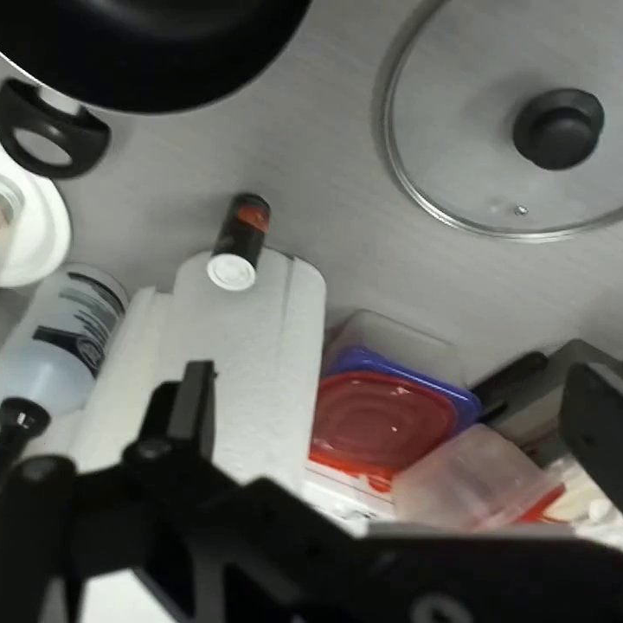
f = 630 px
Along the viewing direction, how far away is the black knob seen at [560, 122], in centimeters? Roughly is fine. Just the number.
45
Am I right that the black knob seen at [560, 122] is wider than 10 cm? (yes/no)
No.
